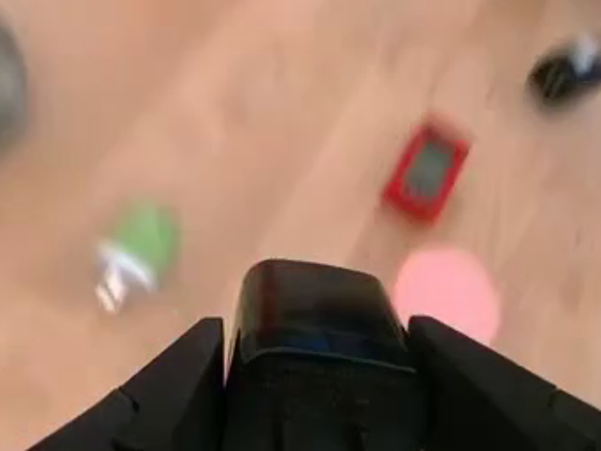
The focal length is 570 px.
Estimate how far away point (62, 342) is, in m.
0.268
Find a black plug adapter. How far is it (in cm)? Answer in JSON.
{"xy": [320, 377], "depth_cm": 8.6}
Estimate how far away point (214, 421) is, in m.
0.088
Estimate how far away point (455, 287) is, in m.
0.218
